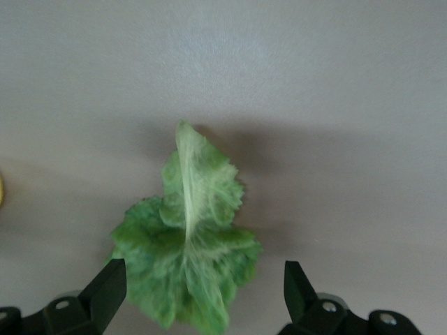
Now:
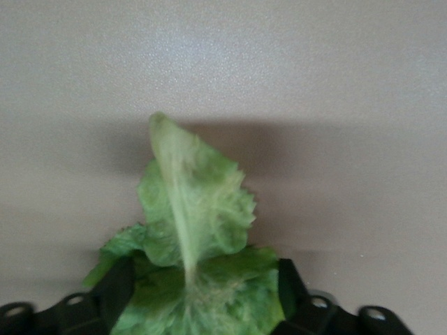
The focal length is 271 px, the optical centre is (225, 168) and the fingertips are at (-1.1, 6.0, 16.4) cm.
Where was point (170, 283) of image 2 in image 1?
[173, 241]
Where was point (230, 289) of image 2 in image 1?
[217, 251]
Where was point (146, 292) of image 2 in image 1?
[155, 246]
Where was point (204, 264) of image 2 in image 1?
[200, 229]
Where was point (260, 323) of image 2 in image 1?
[235, 278]
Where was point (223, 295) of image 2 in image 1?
[212, 254]
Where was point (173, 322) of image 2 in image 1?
[173, 268]
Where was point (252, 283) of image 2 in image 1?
[234, 250]
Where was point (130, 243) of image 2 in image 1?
[148, 209]
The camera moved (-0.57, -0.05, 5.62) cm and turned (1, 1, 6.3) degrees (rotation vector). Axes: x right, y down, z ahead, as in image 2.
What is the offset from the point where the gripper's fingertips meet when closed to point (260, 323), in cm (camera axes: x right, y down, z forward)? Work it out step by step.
Same point in image 1: (235, 278)
Lens distortion: small
Without the rotation = (235, 278) rotated by (-1, -1, -6.3) degrees = (243, 282)
Disparity in y = 282 - 323 = -41 px
Pixels from centre = 282 - 168 = 114 px
Depth = (focal length * move down - pixels from centre * move ahead) / disparity = (271 * (-0.05) - 114 * 5.62) / (-41) = (-13.55 - 640.68) / (-41) = -654.23 / (-41) = 16.0 cm
Right of the camera = (x - centre x) * depth / focal length = (260 - 225) * 16.0 / 271 = 2.1 cm
Down from the camera = (y - centre y) * depth / focal length = (323 - 168) * 16.0 / 271 = 9.2 cm
Offset = (right, down, depth) - fingertips = (2.1, 9.2, 16.0) - (-1.1, 6.0, 16.4) = (3.2, 3.2, -0.4) cm
Between the fingers? no
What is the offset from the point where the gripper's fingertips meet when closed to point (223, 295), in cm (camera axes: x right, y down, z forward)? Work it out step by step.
Same point in image 1: (212, 254)
Lens distortion: small
Without the rotation = (212, 254) rotated by (-1, -1, -6.3) degrees = (217, 260)
Disparity in y = 260 - 295 = -35 px
Pixels from centre = 260 - 168 = 92 px
Depth = (focal length * move down - pixels from centre * move ahead) / disparity = (271 * (-0.05) - 92 * 5.62) / (-35) = (-13.55 - 517.04) / (-35) = -530.59 / (-35) = 15.2 cm
Right of the camera = (x - centre x) * depth / focal length = (223 - 225) * 15.2 / 271 = -0.1 cm
Down from the camera = (y - centre y) * depth / focal length = (295 - 168) * 15.2 / 271 = 7.1 cm
Offset = (right, down, depth) - fingertips = (-0.1, 7.1, 15.2) - (-1.1, 6.0, 16.4) = (1.0, 1.1, -1.2) cm
Between the fingers? maybe
